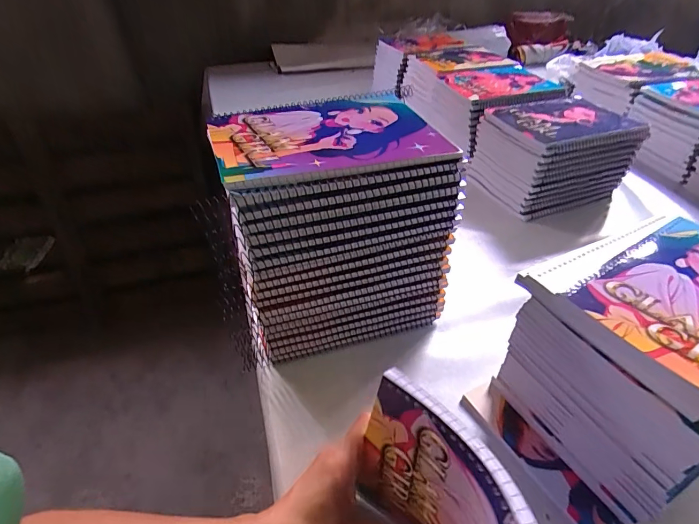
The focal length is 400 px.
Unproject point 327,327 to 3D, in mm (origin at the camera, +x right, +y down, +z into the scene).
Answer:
(-23, 67, 412)

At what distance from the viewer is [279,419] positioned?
37.5cm

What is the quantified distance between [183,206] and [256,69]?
509 millimetres

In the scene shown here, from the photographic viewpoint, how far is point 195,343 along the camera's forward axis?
143.9cm

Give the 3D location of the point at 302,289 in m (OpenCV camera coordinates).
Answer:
(-0.043, 0.025, 0.366)

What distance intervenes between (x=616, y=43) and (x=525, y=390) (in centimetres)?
106.3

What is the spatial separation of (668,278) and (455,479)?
0.773ft

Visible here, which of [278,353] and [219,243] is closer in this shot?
[278,353]

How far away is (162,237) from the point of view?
4.689 feet

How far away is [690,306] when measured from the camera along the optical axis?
0.964 feet

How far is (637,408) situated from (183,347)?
1.414 metres

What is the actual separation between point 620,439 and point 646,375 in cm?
6.2

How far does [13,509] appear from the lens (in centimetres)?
26.5

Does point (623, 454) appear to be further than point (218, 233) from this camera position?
No

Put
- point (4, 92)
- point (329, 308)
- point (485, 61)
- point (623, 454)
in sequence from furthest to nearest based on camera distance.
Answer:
point (4, 92)
point (485, 61)
point (329, 308)
point (623, 454)

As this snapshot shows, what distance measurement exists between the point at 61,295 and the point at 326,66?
1.190 metres

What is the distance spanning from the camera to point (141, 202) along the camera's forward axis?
52.38 inches

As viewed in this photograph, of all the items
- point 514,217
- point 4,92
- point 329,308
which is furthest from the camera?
point 4,92

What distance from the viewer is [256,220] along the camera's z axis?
30.2 centimetres

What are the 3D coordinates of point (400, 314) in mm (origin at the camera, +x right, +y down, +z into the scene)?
(56, 57, 436)

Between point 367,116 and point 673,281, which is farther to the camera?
point 367,116

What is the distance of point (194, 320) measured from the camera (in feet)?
4.829

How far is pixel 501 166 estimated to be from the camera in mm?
647
